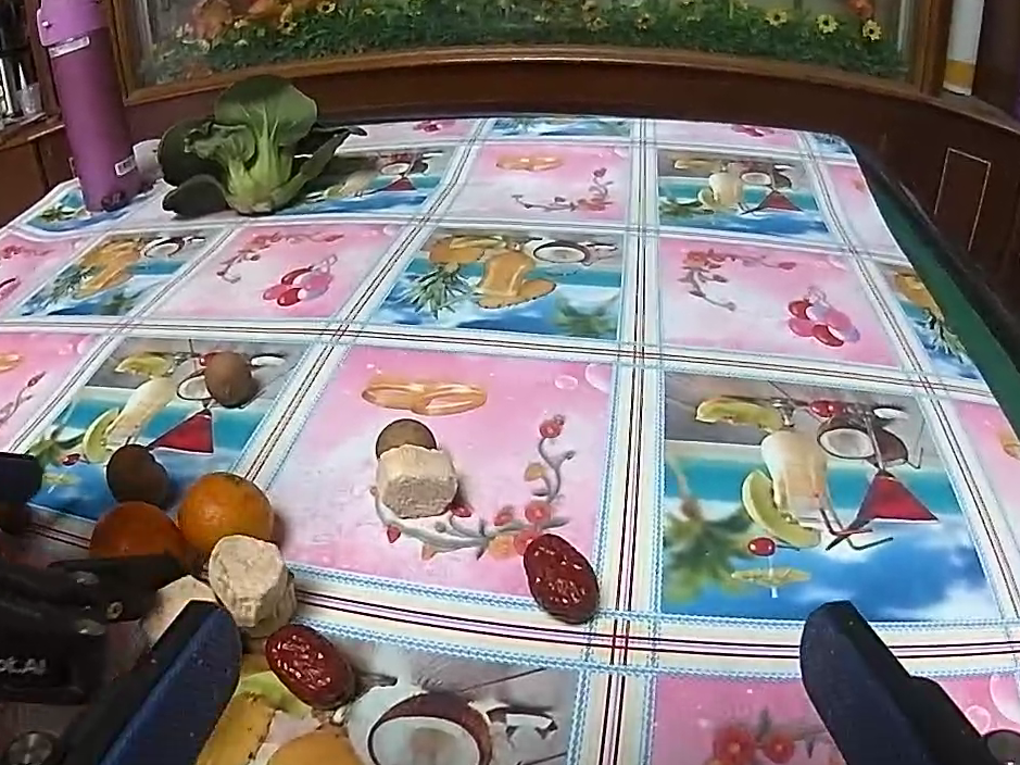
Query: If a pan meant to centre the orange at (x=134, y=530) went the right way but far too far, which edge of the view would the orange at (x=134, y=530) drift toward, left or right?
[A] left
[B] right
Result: [B] right
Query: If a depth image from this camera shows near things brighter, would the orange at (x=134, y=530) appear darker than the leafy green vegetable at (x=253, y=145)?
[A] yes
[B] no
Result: [B] no
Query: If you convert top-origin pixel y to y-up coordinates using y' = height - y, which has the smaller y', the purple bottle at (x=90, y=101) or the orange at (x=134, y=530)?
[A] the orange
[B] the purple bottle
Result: [A] the orange
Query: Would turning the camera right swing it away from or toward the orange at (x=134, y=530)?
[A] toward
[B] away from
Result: [B] away from
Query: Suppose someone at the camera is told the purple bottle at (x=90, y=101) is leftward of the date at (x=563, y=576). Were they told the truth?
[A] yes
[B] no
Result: [A] yes
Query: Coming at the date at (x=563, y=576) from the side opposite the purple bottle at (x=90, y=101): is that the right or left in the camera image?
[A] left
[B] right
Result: [B] right
